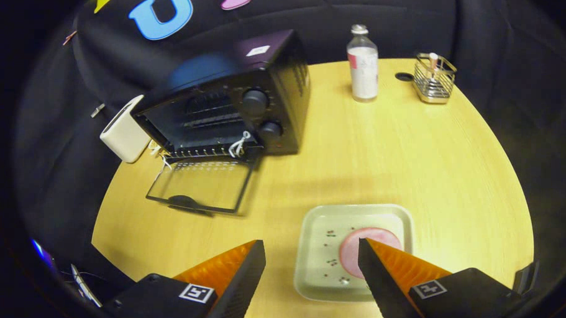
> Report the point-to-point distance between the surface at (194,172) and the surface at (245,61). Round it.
0.30 meters
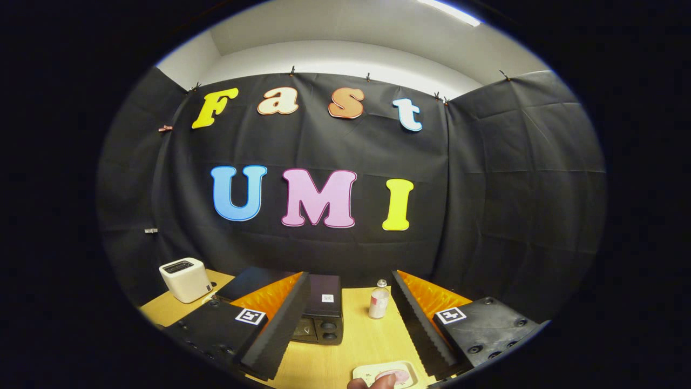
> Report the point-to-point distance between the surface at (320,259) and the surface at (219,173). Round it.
0.73 meters
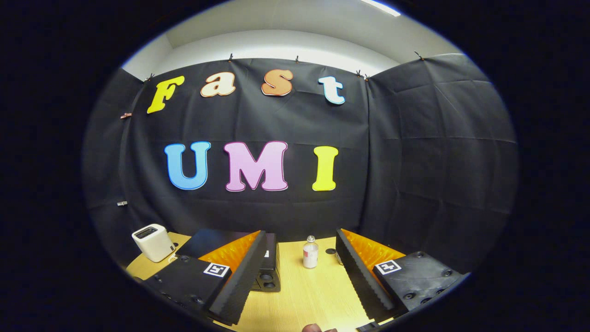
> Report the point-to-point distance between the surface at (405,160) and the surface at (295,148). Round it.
0.67 meters
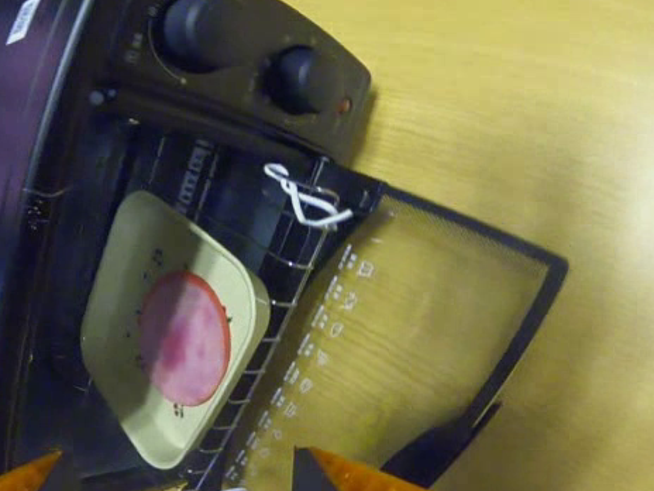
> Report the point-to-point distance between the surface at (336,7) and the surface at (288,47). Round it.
0.14 meters
